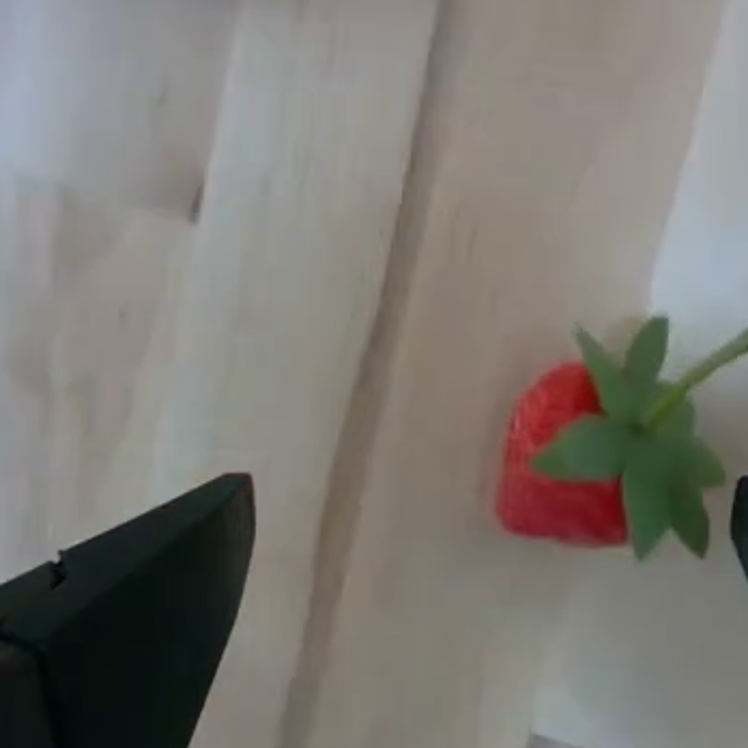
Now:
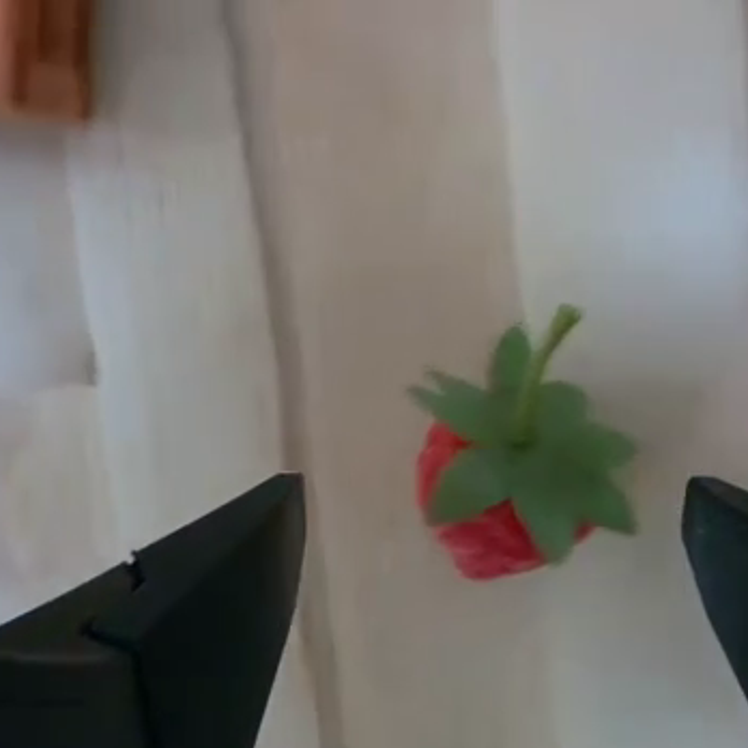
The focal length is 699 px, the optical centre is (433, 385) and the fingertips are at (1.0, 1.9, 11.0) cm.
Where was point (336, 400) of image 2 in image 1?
[434, 325]
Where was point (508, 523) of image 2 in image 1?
[607, 499]
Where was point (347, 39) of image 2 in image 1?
out of view
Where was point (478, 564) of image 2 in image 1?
[548, 523]
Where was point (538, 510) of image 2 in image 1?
[637, 499]
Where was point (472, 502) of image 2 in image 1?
[574, 463]
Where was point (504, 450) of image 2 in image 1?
[625, 429]
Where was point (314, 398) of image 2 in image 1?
[413, 316]
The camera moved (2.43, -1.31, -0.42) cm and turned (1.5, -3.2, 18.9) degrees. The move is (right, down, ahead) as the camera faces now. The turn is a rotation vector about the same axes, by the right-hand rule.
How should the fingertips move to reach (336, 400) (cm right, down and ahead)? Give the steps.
Same point in image 1: (434, 325)
Lens distortion: small
With the camera's turn undone = (434, 325) rotated by (-1.5, 3.2, -18.9) degrees = (456, 340)
Disparity in x = 456 − 336 = 120 px
Pixels from centre = 456 − 433 = 23 px
Depth = (focal length × move right − pixels from centre × move ahead) ÷ disparity = (699 × 2.43 − 23 × (-0.42)) ÷ 120 = (1698.57 − (-9.66)) ÷ 120 = 1708.23 ÷ 120 = 14.2 cm
Right of the camera = (x − centre x) × depth ÷ focal length = (336 − 433) × 14.2 ÷ 699 = -2.0 cm
Down from the camera = (y − centre y) × depth ÷ focal length = (400 − 385) × 14.2 ÷ 699 = 0.3 cm
From the fingertips = (right, down, depth) − fingertips = (-2.0, 0.3, 14.2) − (1.0, 1.9, 11.0) = (-3.0, -1.6, 3.2) cm
Would closing now pinch that exact spot? no
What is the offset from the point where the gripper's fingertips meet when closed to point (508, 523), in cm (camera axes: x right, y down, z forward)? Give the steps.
Same point in image 1: (607, 499)
Lens distortion: small
With the camera's turn undone = (607, 499) rotated by (-1.5, 3.2, -18.9) degrees = (680, 449)
Disparity in x = 680 − 508 = 172 px
Pixels from centre = 680 − 433 = 247 px
Depth = (focal length × move right − pixels from centre × move ahead) ÷ disparity = (699 × 2.43 − 247 × (-0.42)) ÷ 172 = (1698.57 − (-103.74)) ÷ 172 = 1802.31 ÷ 172 = 10.5 cm
Right of the camera = (x − centre x) × depth ÷ focal length = (508 − 433) × 10.5 ÷ 699 = 1.1 cm
Down from the camera = (y − centre y) × depth ÷ focal length = (523 − 385) × 10.5 ÷ 699 = 2.1 cm
From the fingertips = (right, down, depth) − fingertips = (1.1, 2.1, 10.5) − (1.0, 1.9, 11.0) = (0.1, 0.2, -0.5) cm
Would closing now pinch that exact spot? yes
